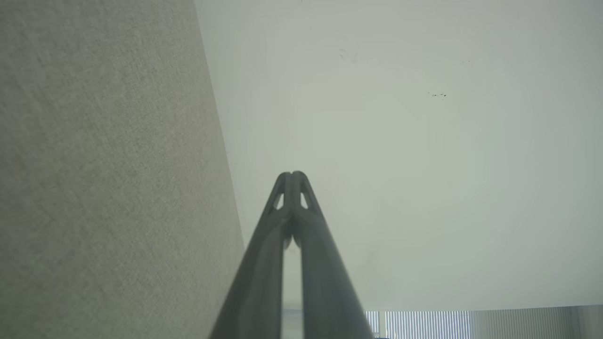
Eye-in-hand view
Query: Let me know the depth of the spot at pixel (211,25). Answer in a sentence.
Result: In camera coordinates, the spot at pixel (211,25) has a depth of 497 millimeters.
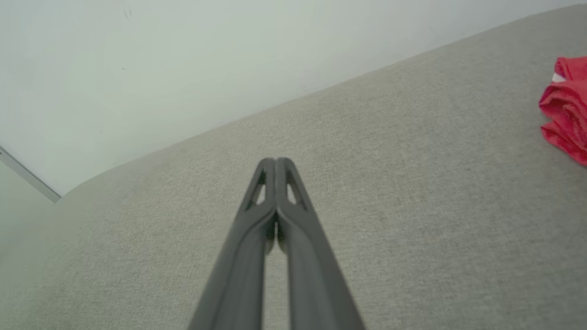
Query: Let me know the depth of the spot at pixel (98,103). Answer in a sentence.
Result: In camera coordinates, the spot at pixel (98,103) has a depth of 737 millimeters.
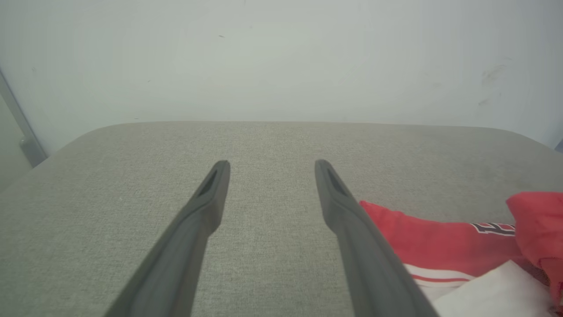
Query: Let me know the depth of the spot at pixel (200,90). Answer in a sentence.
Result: In camera coordinates, the spot at pixel (200,90) has a depth of 617 millimeters.
